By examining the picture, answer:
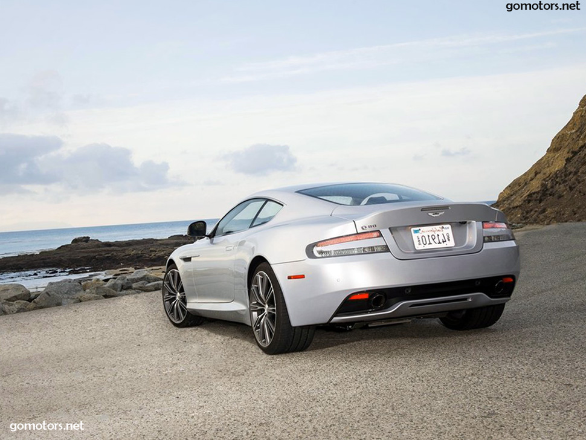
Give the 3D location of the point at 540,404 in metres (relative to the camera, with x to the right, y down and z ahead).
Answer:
(1.43, 1.07, 4.19)

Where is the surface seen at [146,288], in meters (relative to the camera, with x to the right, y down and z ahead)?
(-2.90, 1.36, 14.33)

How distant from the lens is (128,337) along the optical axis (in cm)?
794

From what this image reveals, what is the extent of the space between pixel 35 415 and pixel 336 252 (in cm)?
244

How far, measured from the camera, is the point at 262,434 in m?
4.02

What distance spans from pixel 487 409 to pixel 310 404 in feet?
3.56

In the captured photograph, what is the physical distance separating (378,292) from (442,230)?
743mm

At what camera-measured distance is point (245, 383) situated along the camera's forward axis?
5.29 meters

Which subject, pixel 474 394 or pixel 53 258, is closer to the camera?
pixel 474 394

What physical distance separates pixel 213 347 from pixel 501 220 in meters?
2.89

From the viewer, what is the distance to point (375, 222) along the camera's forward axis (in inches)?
220

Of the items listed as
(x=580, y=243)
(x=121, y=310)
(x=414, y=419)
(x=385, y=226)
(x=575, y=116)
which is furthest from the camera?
(x=575, y=116)

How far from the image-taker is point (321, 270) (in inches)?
218

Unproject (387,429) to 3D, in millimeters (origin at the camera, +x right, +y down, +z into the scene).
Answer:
(511, 1132, 3920)

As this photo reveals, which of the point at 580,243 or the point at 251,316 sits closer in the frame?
the point at 251,316

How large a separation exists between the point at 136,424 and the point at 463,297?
2788mm

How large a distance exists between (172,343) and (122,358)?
688 millimetres

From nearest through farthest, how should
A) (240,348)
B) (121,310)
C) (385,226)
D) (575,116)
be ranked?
(385,226) → (240,348) → (121,310) → (575,116)

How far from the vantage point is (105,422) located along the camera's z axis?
4586 millimetres

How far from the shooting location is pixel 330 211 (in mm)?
5984

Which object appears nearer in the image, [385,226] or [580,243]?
[385,226]

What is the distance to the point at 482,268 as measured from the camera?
19.1 feet

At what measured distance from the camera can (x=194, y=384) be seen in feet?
17.7
